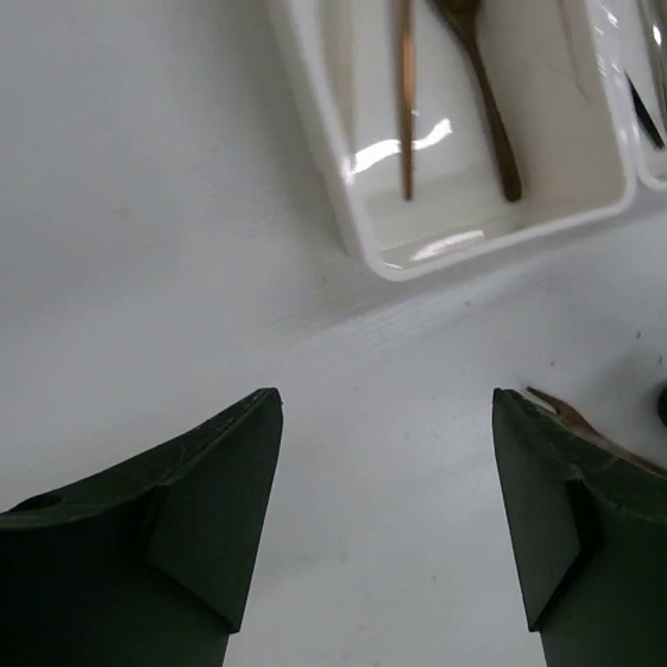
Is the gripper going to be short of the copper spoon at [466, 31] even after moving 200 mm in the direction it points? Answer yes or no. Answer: yes
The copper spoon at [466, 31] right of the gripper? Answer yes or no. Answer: yes
